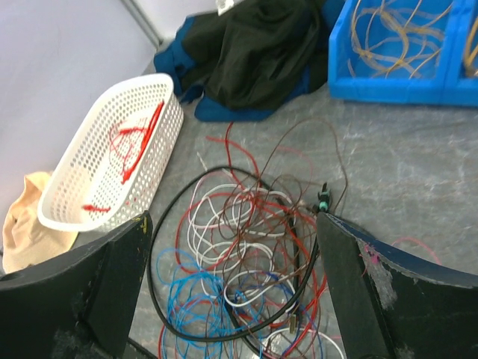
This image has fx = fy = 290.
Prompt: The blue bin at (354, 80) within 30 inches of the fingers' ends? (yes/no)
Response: Yes.

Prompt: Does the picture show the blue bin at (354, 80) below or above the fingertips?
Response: Above.

